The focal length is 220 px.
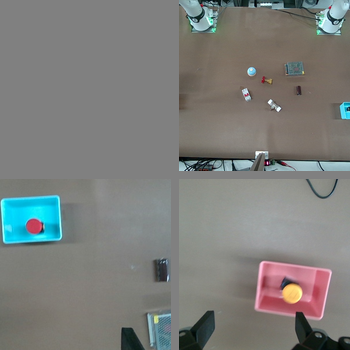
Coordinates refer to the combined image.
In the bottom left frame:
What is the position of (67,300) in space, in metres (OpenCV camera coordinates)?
(-0.050, 0.100, 0.625)

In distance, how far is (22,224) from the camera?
0.598 m

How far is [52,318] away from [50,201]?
12.45 inches

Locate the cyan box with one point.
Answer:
(9, 221)

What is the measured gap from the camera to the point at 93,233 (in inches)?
24.27

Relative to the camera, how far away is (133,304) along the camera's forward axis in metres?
0.642

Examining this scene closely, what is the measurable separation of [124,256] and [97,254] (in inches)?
2.98

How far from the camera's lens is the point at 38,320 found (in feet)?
2.040

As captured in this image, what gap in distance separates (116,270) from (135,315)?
5.46 inches

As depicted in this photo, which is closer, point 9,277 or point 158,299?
point 9,277

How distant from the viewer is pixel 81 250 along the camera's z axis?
0.617m

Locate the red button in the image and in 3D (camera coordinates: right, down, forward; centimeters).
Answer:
(35, 225), at (-12.0, -9.2, 52.2)

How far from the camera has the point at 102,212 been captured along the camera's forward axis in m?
0.614

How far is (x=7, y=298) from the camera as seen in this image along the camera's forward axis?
609 millimetres

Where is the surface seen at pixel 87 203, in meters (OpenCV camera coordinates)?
(0.004, -0.167, 0.608)

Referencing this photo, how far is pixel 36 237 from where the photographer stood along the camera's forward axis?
602 millimetres

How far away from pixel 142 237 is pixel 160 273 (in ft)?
0.360
